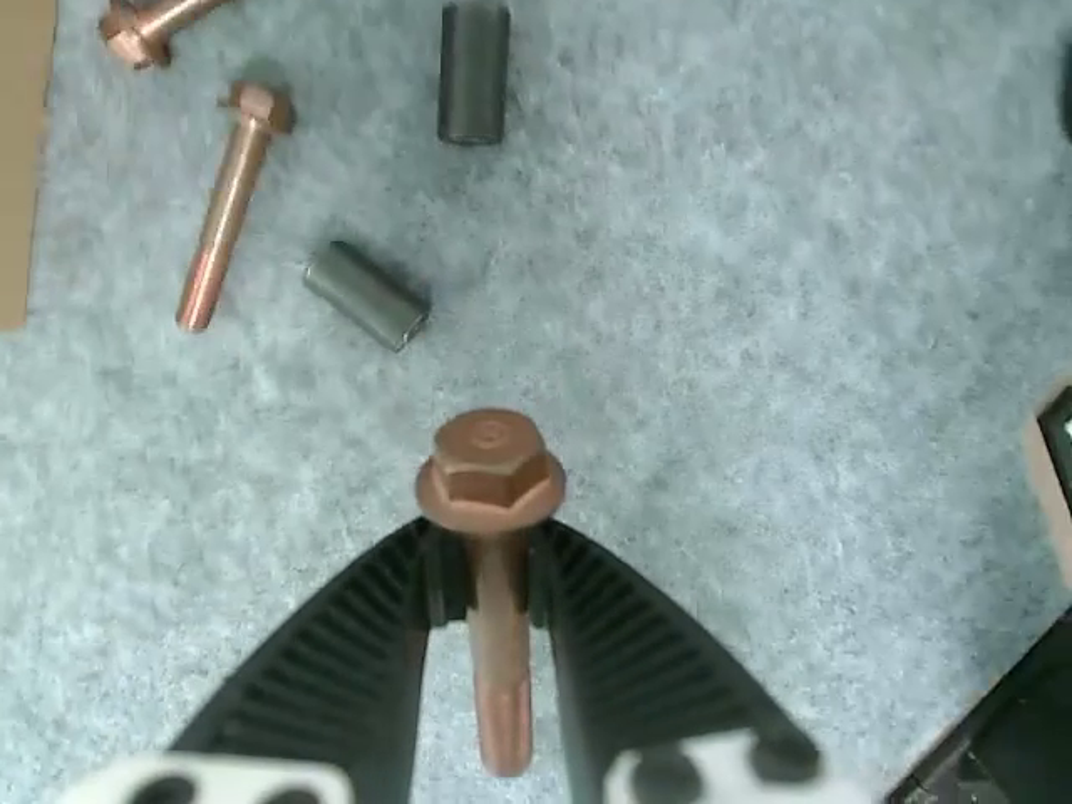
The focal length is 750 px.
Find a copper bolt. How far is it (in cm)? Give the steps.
Position in the image: (265, 113)
Opposite edges: (217, 302), (263, 87)
Size in pixels = sqrt((263 - 217)**2 + (302 - 87)**2) = 220 px
Physical size ~ 6.5 cm
Distance from the camera = focal length * physical size / size in pixels = 750 * 6.5 / 220 = 22.2 cm
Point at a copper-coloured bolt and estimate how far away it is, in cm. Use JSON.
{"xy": [136, 34], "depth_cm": 20.5}
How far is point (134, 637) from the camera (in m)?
0.264
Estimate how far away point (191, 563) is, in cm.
25.6
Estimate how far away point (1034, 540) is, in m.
0.235
